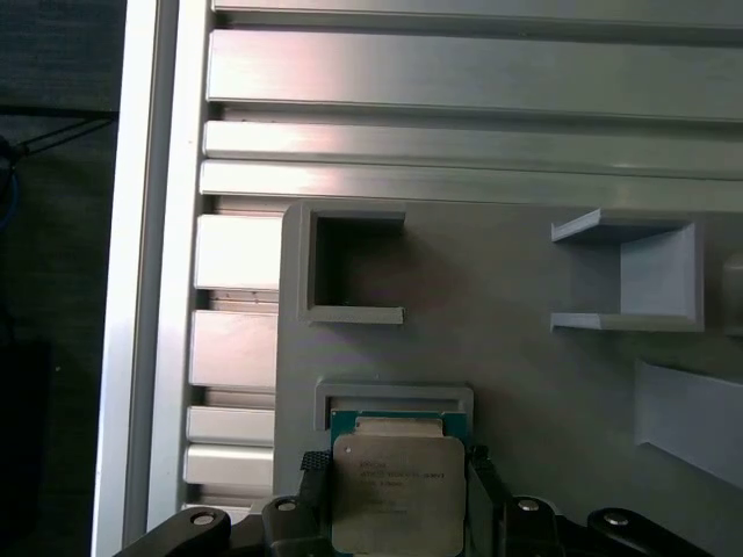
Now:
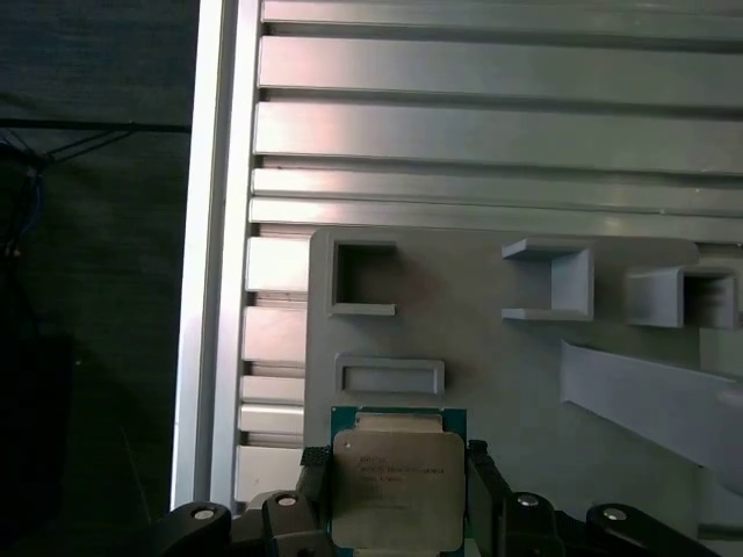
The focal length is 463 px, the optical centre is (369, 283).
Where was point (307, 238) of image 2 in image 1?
[279, 216]
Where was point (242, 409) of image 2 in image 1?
[189, 452]
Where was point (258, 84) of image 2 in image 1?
[213, 5]
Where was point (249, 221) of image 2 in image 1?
[199, 192]
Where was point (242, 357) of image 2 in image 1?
[189, 381]
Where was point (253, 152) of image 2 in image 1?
[206, 98]
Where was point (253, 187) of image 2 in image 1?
[206, 146]
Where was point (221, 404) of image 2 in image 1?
[160, 445]
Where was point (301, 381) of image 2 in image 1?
[270, 414]
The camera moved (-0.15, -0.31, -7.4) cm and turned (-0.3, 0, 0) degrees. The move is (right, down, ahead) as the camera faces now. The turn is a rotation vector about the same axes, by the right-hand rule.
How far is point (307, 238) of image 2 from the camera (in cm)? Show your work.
Match in image 1: (279, 216)
Lens distortion: small
With the camera's turn undone = (279, 216) rotated by (0.3, 0, 0) degrees = (279, 214)
Disparity in x = 279 − 307 = -28 px
Pixels from centre = 279 − 369 = -90 px
Depth = (focal length × move right − pixels from centre × move ahead) / disparity = (463 × (-0.15) − (-90) × (-7.4)) / (-28) = (-69.45 − 666) / (-28) = -735.45 / (-28) = 26.3 cm
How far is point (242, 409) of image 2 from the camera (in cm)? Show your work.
Match in image 1: (189, 452)
Lens distortion: small
With the camera's turn undone = (189, 452) rotated by (0.3, 0, 0) degrees = (189, 449)
Disparity in x = 189 − 242 = -53 px
Pixels from centre = 189 − 369 = -180 px
Depth = (focal length × move right − pixels from centre × move ahead) / disparity = (463 × (-0.15) − (-180) × (-7.4)) / (-53) = (-69.45 − 1332) / (-53) = -1401.45 / (-53) = 26.4 cm
